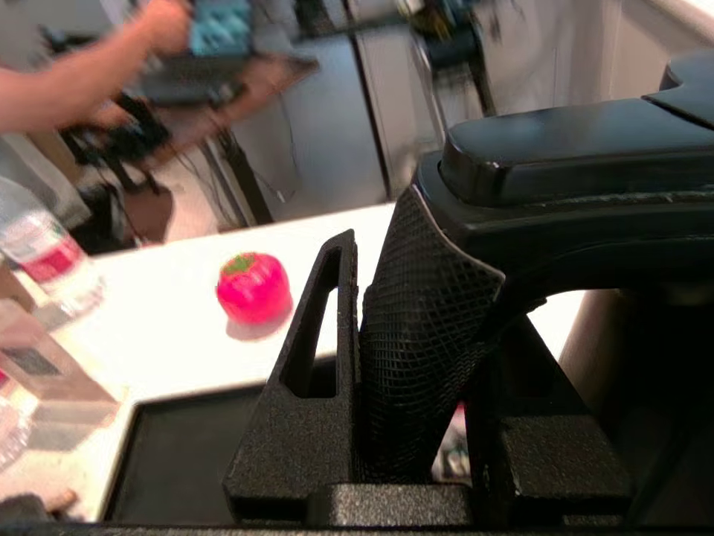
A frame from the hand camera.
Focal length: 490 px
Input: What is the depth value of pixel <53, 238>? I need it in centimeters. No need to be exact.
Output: The depth is 55 cm.
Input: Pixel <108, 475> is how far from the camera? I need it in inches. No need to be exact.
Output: The camera is 17 in from pixel <108, 475>.
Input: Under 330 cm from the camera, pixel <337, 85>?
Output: Yes
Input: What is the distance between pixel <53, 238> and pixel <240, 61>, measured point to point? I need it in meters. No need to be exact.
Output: approx 0.91 m
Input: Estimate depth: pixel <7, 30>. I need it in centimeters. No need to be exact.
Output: Depth: 283 cm.
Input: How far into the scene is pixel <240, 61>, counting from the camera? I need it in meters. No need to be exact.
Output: Depth: 1.30 m.
